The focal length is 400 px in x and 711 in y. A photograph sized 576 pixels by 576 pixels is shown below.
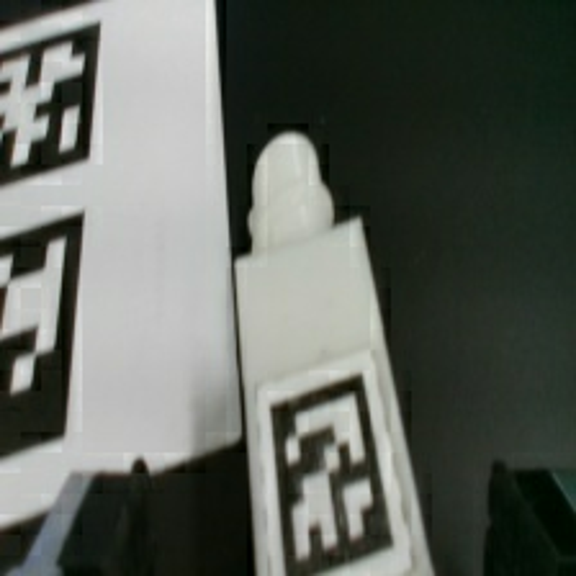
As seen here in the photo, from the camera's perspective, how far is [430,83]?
0.155m

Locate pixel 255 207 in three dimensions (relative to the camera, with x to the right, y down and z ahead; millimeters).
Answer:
(-10, -12, 116)

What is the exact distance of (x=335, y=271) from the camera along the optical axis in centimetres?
9.3

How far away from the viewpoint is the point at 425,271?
12.7 cm

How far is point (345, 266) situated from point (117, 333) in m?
0.076

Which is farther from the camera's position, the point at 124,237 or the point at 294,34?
the point at 294,34

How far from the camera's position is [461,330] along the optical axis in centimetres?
12.0

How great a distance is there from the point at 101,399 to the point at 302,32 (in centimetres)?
11.1

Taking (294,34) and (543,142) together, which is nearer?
(543,142)

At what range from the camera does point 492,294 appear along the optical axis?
123 mm

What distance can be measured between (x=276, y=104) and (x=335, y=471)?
0.099 m

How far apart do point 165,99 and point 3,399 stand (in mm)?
81

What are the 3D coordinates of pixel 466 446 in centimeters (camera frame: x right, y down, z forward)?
(4.6, 2.4, 10.9)

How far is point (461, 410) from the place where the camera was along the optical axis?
0.367 ft

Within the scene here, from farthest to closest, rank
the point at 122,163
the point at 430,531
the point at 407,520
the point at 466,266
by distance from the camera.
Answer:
the point at 122,163 → the point at 466,266 → the point at 430,531 → the point at 407,520

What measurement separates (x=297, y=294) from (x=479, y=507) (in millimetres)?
57

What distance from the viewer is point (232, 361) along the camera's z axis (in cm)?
12.1

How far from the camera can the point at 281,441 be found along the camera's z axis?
8.1cm

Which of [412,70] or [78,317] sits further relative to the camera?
[412,70]

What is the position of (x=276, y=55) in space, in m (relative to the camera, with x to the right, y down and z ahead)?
(-0.006, -0.053, 0.166)

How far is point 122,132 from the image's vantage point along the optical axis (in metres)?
0.157

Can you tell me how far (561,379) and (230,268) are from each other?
0.099m

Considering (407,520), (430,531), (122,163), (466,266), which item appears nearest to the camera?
(407,520)
